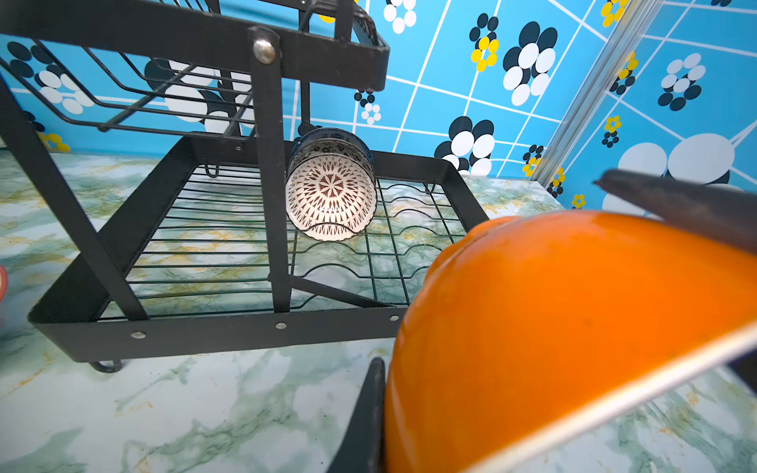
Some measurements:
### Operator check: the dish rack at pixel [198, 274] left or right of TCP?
left

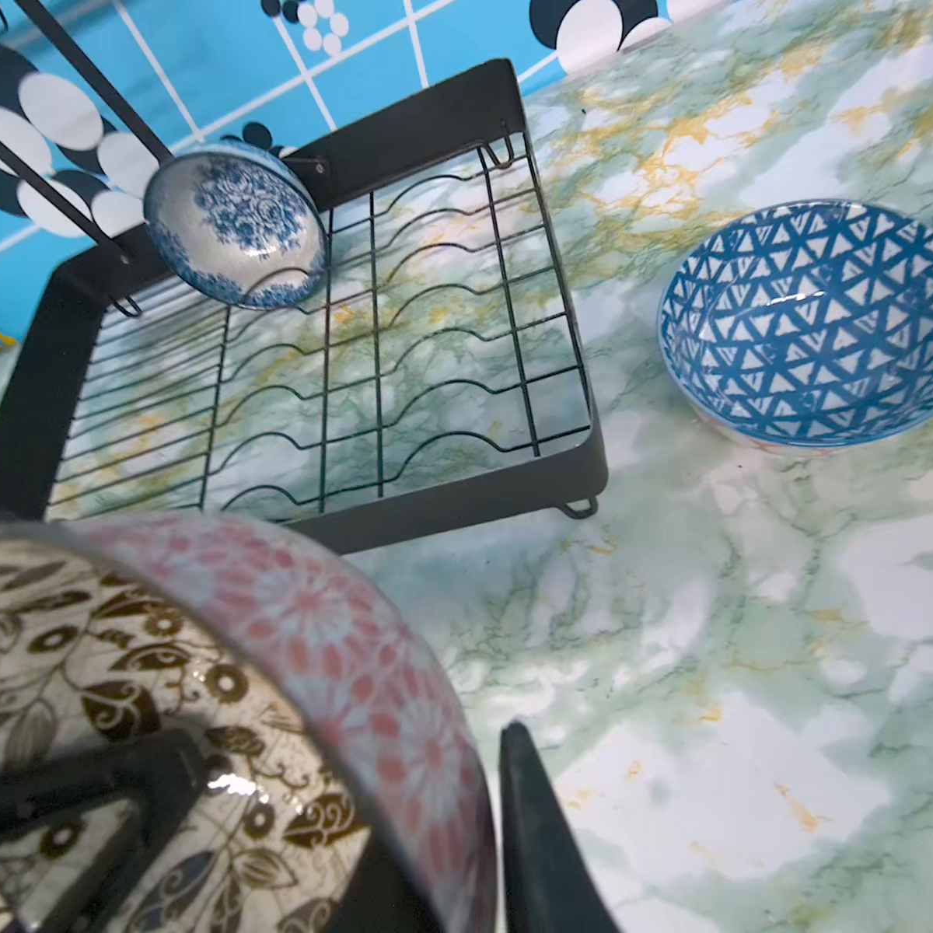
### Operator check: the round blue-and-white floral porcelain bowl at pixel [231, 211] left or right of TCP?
left

